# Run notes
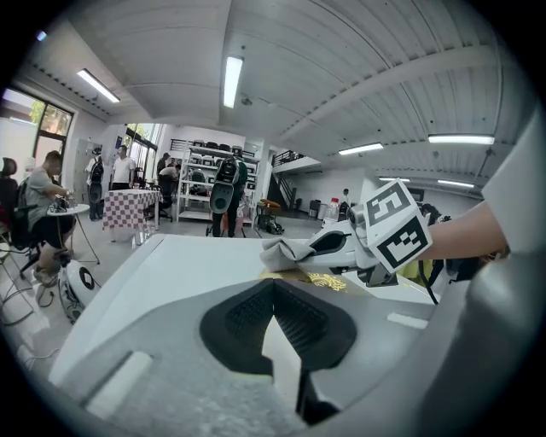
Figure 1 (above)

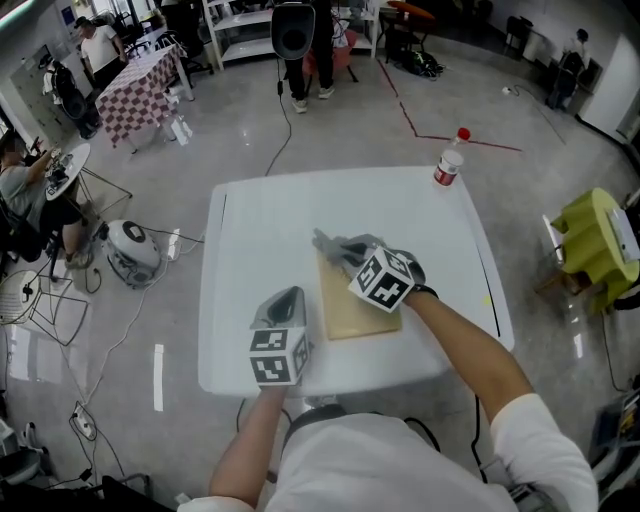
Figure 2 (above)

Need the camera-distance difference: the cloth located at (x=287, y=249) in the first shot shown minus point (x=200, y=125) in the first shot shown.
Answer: -2.8 m
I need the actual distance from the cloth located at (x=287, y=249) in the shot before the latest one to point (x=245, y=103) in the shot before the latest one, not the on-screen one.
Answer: 2.8 m
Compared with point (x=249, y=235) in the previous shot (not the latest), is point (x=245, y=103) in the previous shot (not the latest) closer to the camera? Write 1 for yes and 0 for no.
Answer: 1
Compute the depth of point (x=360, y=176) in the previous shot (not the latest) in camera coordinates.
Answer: 4.4 m
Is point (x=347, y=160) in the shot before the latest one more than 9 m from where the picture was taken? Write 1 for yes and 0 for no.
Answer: 0
